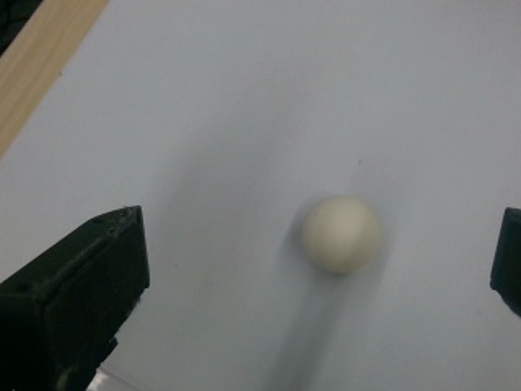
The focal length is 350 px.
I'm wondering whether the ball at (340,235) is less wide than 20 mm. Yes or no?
no
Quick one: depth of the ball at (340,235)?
Its depth is about 16.5 cm.
